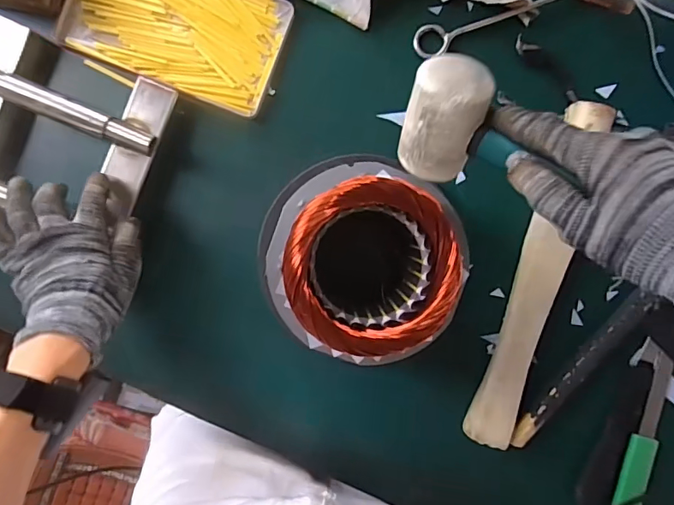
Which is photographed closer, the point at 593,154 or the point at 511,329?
the point at 593,154

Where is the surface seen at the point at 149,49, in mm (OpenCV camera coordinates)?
(-177, -192, 462)

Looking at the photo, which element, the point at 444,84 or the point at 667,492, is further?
the point at 667,492

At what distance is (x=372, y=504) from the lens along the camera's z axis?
0.495 metres

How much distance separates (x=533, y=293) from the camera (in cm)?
46.1

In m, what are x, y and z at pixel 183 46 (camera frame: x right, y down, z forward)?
(-0.145, -0.195, 0.463)

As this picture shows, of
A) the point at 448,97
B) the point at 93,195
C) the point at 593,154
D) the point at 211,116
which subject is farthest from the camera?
the point at 211,116

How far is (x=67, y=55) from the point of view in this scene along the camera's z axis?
0.468 meters

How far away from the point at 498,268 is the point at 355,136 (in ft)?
0.638

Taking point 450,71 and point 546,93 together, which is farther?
point 546,93

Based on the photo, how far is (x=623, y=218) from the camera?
0.238m

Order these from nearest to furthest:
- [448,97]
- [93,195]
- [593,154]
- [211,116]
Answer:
1. [593,154]
2. [448,97]
3. [93,195]
4. [211,116]

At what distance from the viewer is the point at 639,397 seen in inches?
19.18

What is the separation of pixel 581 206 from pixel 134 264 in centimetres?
33.4

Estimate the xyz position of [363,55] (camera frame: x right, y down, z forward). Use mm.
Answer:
(26, -193, 477)

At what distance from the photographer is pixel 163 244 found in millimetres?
459

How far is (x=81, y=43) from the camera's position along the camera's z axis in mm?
460

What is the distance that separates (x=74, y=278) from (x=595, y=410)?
487 millimetres

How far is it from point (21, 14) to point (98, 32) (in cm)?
6.2

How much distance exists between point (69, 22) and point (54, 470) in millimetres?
563

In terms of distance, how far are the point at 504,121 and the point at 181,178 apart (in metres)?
0.299

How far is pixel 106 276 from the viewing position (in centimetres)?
37.8

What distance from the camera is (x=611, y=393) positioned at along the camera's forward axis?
0.481 m
